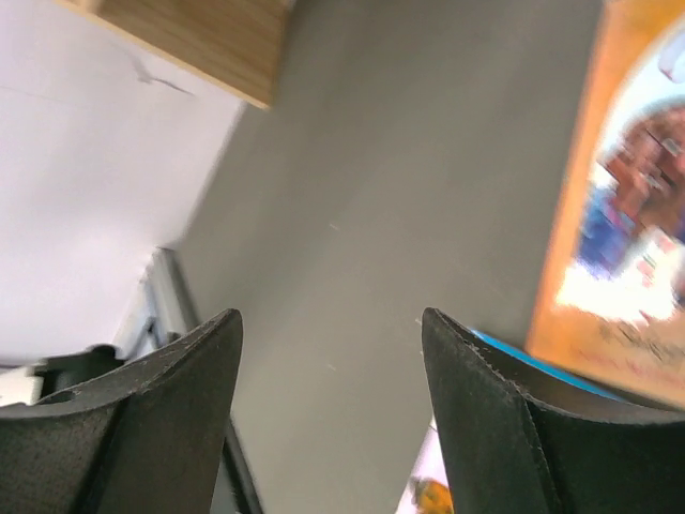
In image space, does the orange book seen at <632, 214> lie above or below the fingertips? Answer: above
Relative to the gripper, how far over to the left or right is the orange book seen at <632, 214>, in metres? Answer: right: 0.136
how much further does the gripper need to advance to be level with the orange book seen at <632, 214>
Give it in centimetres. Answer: 5.7
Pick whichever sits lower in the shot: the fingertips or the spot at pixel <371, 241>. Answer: the fingertips
